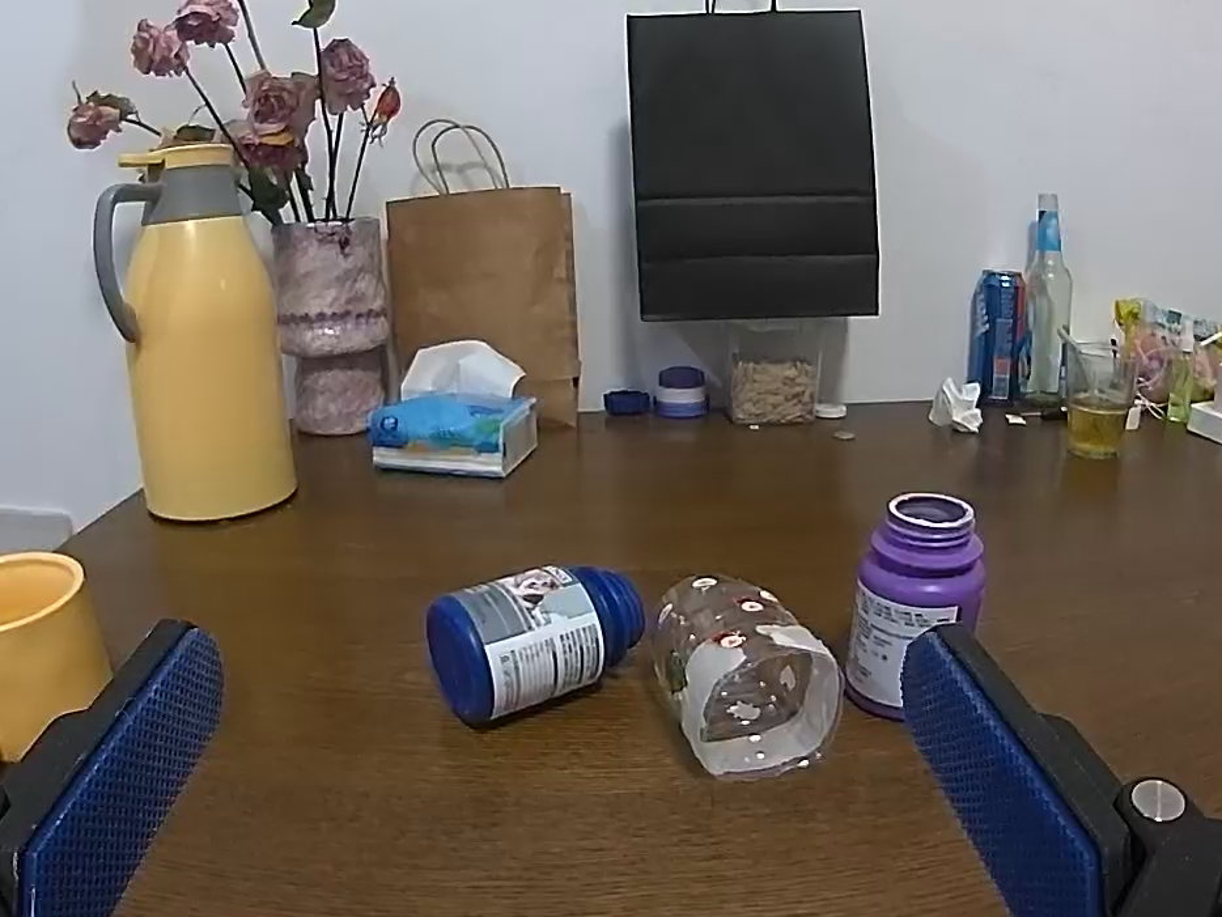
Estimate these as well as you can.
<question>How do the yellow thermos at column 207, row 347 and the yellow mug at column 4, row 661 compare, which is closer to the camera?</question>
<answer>the yellow mug</answer>
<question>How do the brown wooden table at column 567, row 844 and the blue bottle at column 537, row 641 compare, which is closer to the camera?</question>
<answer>the brown wooden table</answer>
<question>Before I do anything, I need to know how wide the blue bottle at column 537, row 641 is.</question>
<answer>65 millimetres</answer>
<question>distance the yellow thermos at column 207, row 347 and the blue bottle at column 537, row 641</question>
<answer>393 millimetres</answer>
